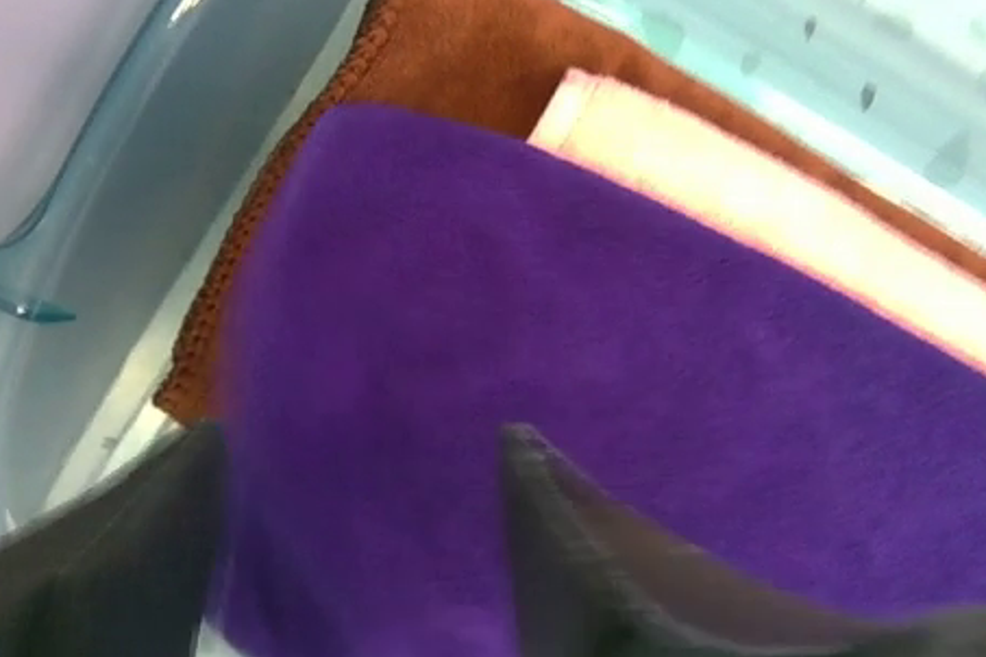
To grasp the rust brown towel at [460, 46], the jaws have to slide right.
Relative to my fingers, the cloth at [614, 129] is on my right.
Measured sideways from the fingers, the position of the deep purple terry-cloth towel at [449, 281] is 1.9 cm right.
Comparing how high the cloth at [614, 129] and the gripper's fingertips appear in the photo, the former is higher.
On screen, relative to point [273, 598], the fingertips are higher.
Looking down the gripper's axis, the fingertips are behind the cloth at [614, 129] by 8.4 cm.
